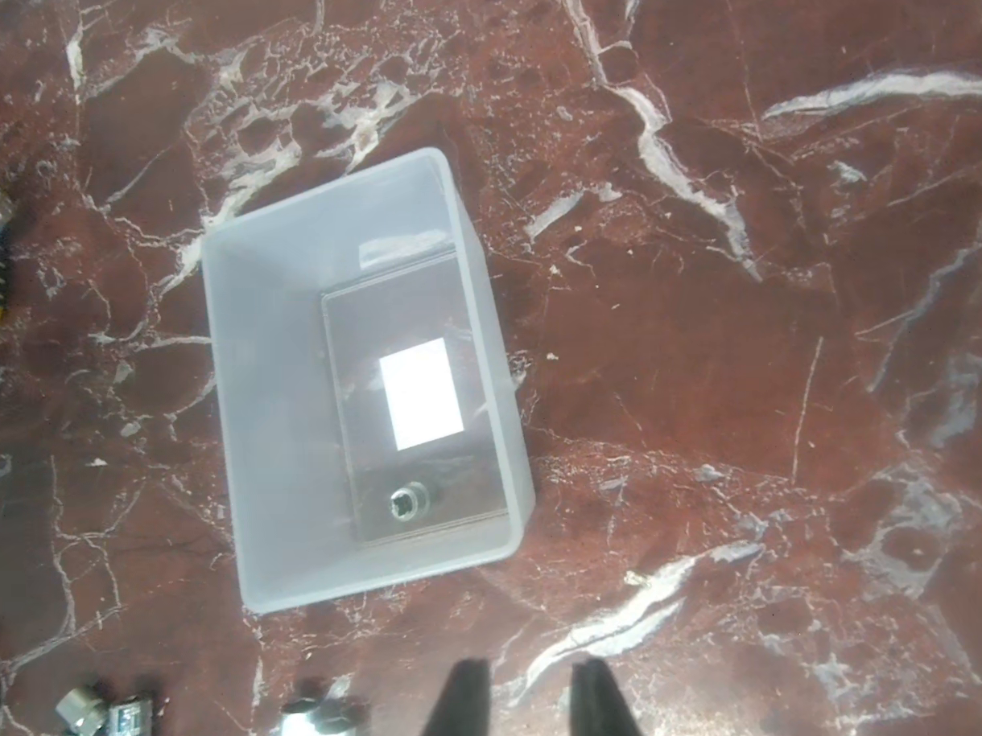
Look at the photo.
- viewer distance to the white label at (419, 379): 0.27 m
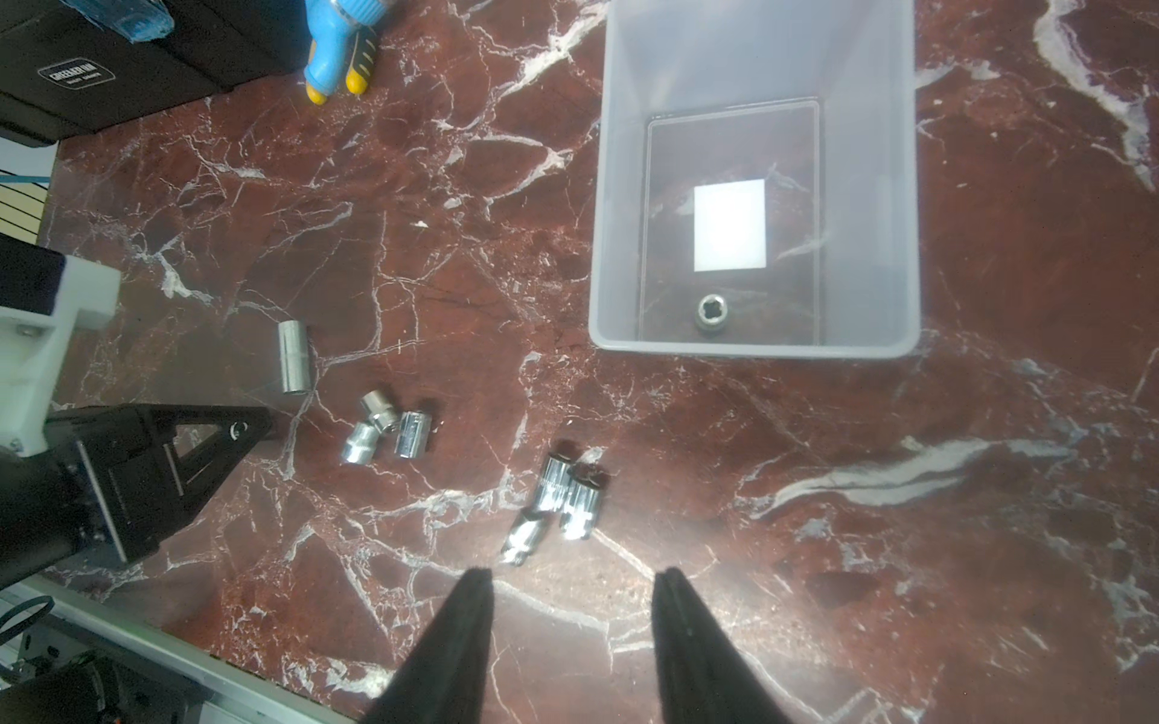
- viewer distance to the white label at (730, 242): 0.22 m
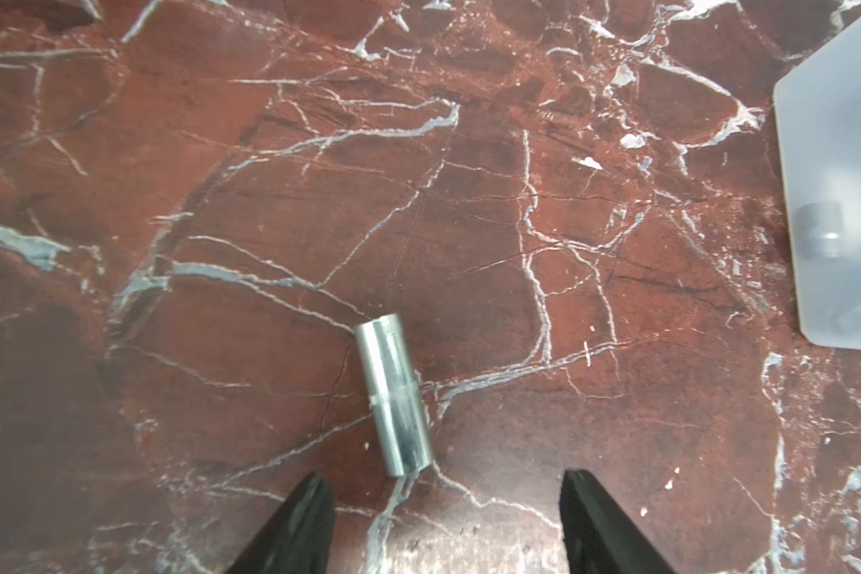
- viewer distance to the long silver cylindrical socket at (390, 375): 0.13 m
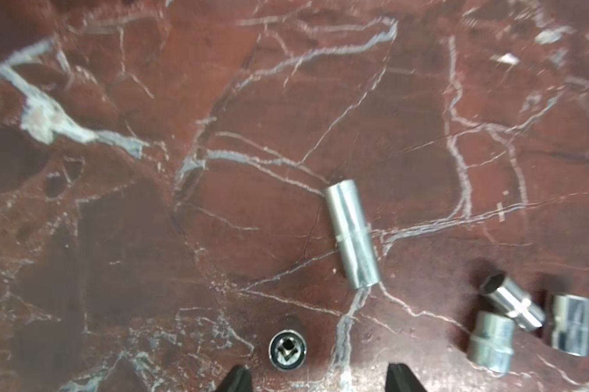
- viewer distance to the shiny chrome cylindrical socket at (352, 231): 0.14 m
